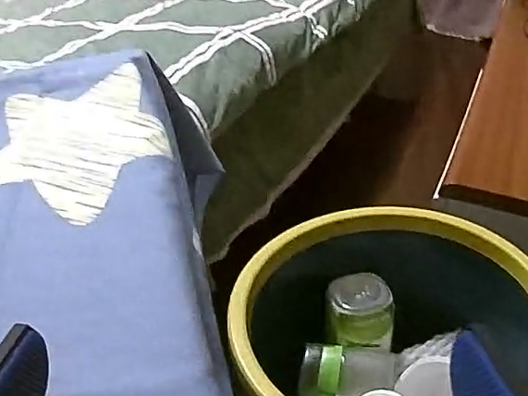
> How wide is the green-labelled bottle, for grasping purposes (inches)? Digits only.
2
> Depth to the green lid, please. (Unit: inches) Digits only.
16
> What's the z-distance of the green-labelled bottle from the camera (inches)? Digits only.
17
